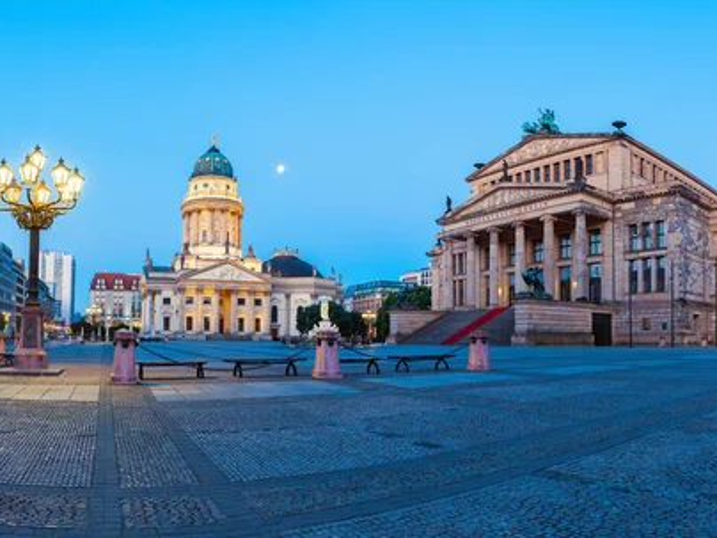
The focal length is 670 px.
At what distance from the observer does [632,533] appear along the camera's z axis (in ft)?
15.8

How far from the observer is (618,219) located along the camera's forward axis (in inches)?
2610

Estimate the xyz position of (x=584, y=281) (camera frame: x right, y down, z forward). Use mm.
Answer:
(22872, 1251, 66342)

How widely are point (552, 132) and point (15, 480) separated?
7865 cm

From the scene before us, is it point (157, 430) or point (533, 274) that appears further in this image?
point (533, 274)

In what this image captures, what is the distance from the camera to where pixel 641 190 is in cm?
6361

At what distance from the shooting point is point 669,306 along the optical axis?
60971 mm

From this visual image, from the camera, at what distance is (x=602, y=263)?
221 ft

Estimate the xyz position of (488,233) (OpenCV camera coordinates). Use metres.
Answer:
(14.71, -4.00, 74.44)

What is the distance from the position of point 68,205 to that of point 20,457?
52.2 ft

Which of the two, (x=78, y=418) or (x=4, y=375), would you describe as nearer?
(x=78, y=418)

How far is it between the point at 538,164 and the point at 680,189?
58.0ft

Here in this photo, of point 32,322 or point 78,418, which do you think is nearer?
point 78,418

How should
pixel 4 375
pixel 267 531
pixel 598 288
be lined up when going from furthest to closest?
pixel 598 288, pixel 4 375, pixel 267 531

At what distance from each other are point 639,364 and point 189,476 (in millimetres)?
22965

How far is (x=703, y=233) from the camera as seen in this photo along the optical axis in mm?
66796

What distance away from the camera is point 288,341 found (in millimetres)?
76538

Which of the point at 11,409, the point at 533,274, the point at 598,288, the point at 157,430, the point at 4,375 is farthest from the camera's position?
the point at 598,288

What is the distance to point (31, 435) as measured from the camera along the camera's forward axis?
31.0 ft

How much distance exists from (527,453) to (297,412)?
5073mm

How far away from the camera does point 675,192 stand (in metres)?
61.3

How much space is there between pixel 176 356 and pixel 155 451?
31784mm

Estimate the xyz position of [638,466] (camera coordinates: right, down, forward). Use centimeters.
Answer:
(302, 213, 707)
